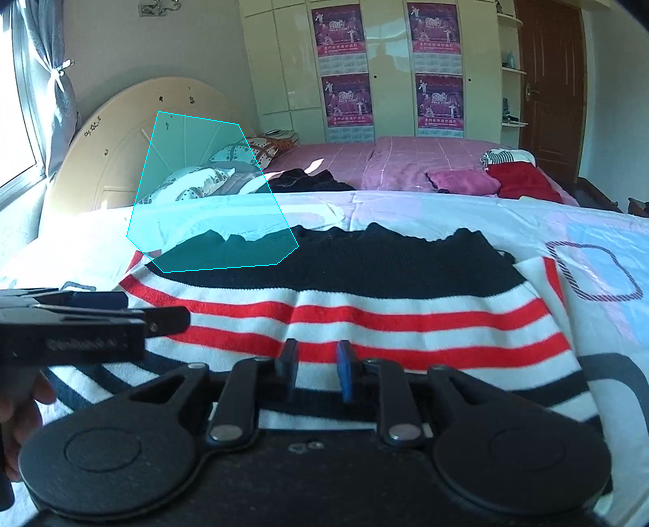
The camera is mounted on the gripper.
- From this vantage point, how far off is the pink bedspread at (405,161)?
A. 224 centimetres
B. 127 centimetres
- B
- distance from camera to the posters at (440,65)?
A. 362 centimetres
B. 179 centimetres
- B
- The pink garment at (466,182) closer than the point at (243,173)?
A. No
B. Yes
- B
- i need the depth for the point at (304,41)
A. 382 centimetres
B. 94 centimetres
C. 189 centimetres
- C
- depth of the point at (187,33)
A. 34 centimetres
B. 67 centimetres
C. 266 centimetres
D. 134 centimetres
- D
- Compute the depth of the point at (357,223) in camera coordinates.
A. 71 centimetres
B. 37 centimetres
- B
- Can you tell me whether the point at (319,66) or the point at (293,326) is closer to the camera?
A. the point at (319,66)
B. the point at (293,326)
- B
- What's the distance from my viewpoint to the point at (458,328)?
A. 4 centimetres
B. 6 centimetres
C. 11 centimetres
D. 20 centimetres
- D
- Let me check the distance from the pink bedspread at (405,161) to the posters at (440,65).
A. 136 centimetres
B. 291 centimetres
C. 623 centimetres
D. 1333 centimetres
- A
